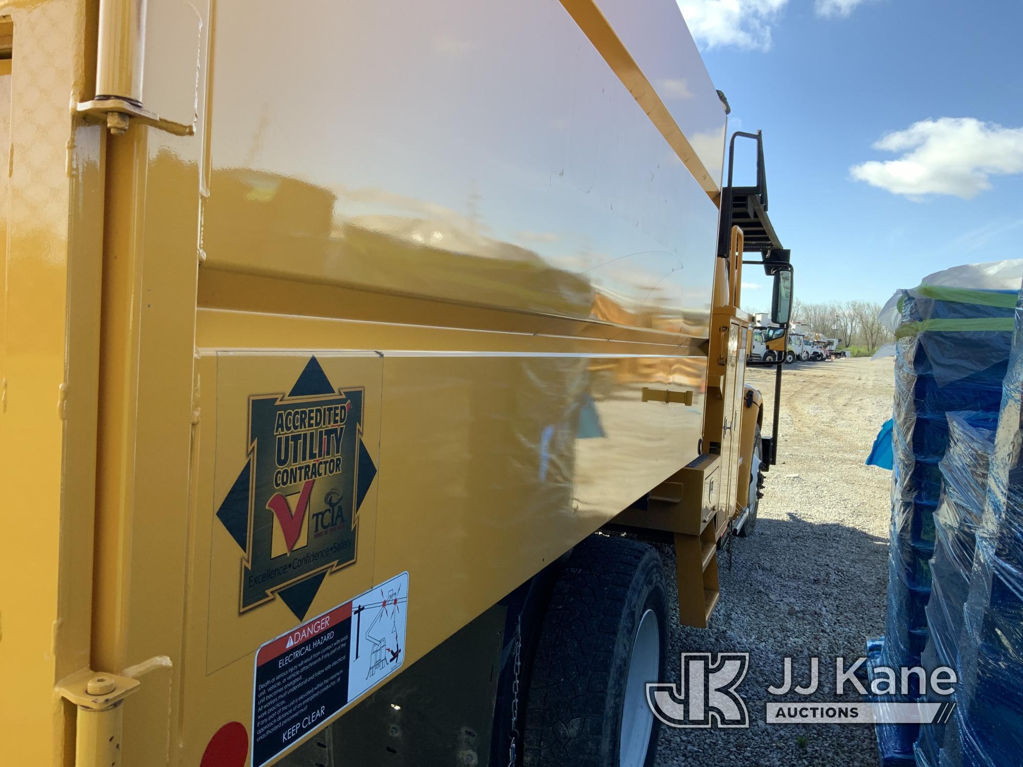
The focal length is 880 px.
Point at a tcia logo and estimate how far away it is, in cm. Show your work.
Pixel: (298, 490)
Endpoints: (276, 596), (321, 367)
Size in the image = √((321 - 276)² + (596 - 367)²) = 233 px
True size ≈ 35.2 cm
Distance from the camera = focal length × true size / size in the image = 880 × 35.2 / 233 = 132.9 cm
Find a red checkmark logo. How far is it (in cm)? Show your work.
Pixel: (289, 515)
Endpoints: (287, 552), (306, 479)
Size in the image = √((306 - 287)² + (552 - 479)²) = 75 px
True size ≈ 11.2 cm
Distance from the camera = focal length × true size / size in the image = 880 × 11.2 / 75 = 131.4 cm
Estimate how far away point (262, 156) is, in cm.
127.2
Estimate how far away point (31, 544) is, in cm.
118.4
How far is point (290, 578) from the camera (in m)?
1.33
